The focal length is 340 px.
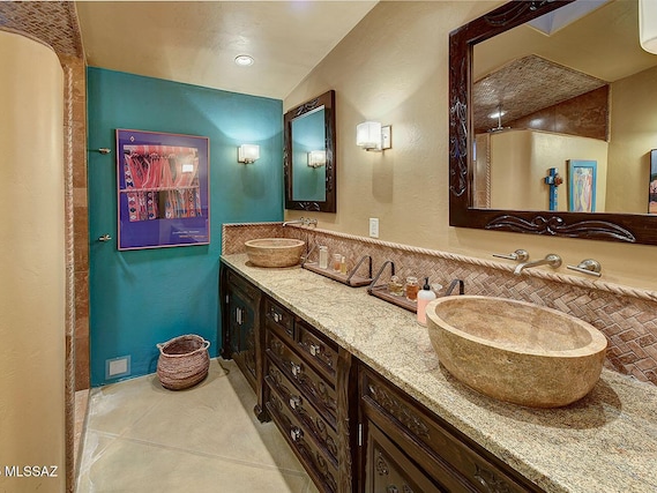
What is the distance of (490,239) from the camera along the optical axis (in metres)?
1.37

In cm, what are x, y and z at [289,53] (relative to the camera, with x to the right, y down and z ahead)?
(-27, -134, 233)

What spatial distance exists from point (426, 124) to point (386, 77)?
0.44 meters

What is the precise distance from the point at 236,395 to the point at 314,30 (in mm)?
2540

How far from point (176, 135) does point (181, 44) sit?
2.32ft

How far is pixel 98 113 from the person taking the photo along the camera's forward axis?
2.45 metres

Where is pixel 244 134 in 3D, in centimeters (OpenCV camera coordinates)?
(-76, -101, 301)

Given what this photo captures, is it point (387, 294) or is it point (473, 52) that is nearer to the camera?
point (473, 52)

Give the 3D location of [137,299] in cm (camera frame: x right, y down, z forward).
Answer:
(-152, 42, 268)

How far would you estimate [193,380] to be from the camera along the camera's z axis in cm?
253

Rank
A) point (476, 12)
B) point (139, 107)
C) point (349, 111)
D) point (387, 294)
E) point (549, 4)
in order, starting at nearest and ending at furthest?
point (549, 4) < point (476, 12) < point (387, 294) < point (349, 111) < point (139, 107)

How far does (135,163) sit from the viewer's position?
2.55 metres

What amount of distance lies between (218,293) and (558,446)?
274 cm

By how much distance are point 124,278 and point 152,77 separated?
159cm

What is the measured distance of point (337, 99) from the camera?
2.29 m

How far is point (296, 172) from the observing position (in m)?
2.92

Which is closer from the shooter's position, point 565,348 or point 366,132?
point 565,348

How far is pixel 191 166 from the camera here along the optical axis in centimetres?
276

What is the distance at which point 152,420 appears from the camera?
2.18 m

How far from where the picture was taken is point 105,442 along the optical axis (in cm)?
198

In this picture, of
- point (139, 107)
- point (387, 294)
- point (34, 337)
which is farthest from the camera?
point (139, 107)

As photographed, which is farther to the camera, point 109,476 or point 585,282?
point 109,476

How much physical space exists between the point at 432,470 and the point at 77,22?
2680 millimetres
